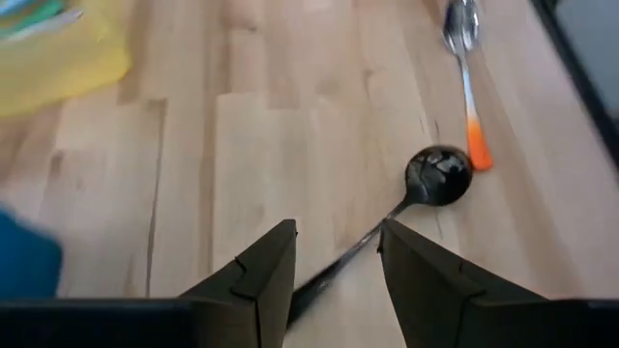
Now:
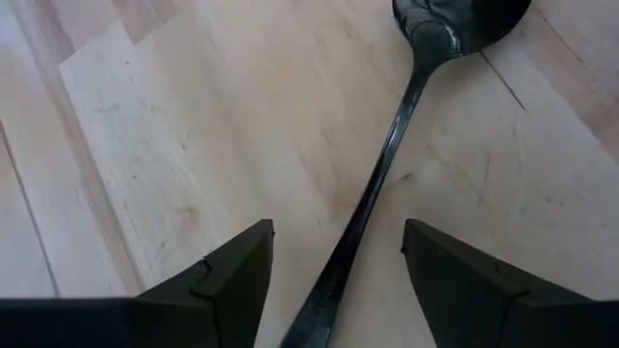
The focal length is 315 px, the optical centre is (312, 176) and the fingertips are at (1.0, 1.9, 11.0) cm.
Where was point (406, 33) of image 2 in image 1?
[407, 182]
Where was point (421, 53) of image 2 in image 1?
[409, 194]
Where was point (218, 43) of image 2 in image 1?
[314, 134]
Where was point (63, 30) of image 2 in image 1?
[229, 73]
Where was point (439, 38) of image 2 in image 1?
[419, 191]
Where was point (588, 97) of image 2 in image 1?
[468, 247]
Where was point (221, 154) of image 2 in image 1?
[289, 188]
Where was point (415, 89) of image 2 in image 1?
[400, 208]
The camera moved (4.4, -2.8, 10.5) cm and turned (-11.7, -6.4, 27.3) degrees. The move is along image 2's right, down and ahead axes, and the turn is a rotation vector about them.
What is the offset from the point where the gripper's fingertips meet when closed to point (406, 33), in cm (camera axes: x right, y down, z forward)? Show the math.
Match in image 1: (407, 182)
Lens distortion: small
With the camera's turn undone = (407, 182) rotated by (11.7, 6.4, -27.3) degrees = (425, 62)
Parallax in y = 62 - 33 = 29 px
Pixels from centre = 62 - 176 = -114 px
Depth = (focal length * move down - pixels from centre * move ahead) / parallax = (315 * (-2.8) - (-114) * 10.5) / 29 = (-882 - (-1197)) / 29 = 315 / 29 = 10.9 cm
Right of the camera = (x - centre x) * depth / focal length = (406 - 312) * 10.9 / 315 = 3.3 cm
Down from the camera = (y - centre y) * depth / focal length = (33 - 176) * 10.9 / 315 = -4.9 cm
Offset = (right, down, depth) - fingertips = (3.3, -4.9, 10.9) - (1.0, 1.9, 11.0) = (2.3, -6.8, -0.1) cm
Between the fingers? no
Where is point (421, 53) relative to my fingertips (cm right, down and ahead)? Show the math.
Match in image 1: (409, 194)
Lens distortion: small
With the camera's turn undone = (409, 194) rotated by (11.7, 6.4, -27.3) degrees = (432, 72)
Parallax in y = 72 - 53 = 19 px
Pixels from centre = 72 - 176 = -104 px
Depth = (focal length * move down - pixels from centre * move ahead) / parallax = (315 * (-2.8) - (-104) * 10.5) / 19 = (-882 - (-1092)) / 19 = 210 / 19 = 11.1 cm
Right of the camera = (x - centre x) * depth / focal length = (421 - 312) * 11.1 / 315 = 3.8 cm
Down from the camera = (y - centre y) * depth / focal length = (53 - 176) * 11.1 / 315 = -4.3 cm
Offset = (right, down, depth) - fingertips = (3.8, -4.3, 11.1) - (1.0, 1.9, 11.0) = (2.8, -6.2, 0.1) cm
Between the fingers? no
